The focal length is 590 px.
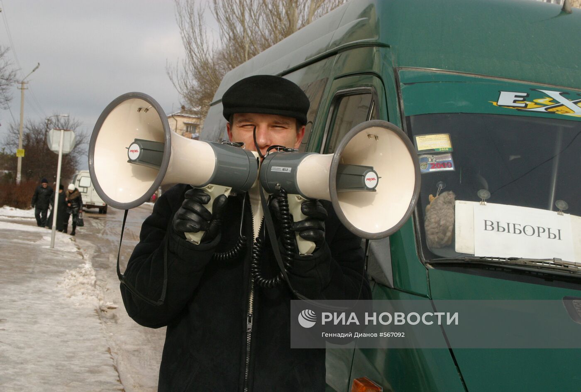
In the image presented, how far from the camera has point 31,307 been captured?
6.65 meters

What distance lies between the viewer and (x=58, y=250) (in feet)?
40.6

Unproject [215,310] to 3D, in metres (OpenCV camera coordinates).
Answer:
(-0.25, 0.38, 1.98)

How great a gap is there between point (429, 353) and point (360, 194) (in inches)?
23.3

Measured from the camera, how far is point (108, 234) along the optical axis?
18.0m

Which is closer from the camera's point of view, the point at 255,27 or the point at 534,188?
the point at 534,188

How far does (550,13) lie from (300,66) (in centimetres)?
157

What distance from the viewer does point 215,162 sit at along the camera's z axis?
1.77 metres

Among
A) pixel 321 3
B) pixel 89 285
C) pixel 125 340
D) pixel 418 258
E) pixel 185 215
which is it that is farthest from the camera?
pixel 321 3

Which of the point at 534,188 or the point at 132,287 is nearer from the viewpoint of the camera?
the point at 132,287

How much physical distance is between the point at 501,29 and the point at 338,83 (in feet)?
2.79

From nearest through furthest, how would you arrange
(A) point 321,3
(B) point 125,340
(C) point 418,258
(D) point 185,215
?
(D) point 185,215, (C) point 418,258, (B) point 125,340, (A) point 321,3

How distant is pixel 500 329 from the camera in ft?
6.48

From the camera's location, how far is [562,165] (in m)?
2.58

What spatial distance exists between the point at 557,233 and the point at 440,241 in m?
0.48

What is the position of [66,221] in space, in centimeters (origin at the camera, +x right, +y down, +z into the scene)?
(-674, 76, 1792)

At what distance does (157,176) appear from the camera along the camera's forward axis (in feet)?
5.55

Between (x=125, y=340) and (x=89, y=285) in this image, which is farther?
(x=89, y=285)

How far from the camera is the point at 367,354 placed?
7.65 feet

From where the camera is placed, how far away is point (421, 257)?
230cm

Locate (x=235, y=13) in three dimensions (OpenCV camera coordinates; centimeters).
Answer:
(-184, -603, 1972)

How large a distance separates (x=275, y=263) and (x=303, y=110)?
57cm

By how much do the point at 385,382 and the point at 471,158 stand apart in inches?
39.9
